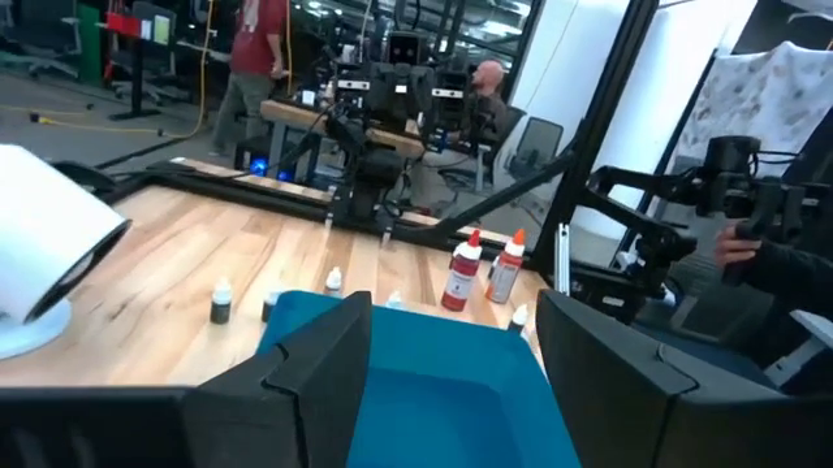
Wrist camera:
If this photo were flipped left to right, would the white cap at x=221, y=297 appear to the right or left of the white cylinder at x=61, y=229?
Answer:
Left
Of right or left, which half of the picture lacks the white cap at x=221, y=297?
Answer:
Right
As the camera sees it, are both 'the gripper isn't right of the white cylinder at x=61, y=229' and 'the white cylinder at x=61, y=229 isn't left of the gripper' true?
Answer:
No
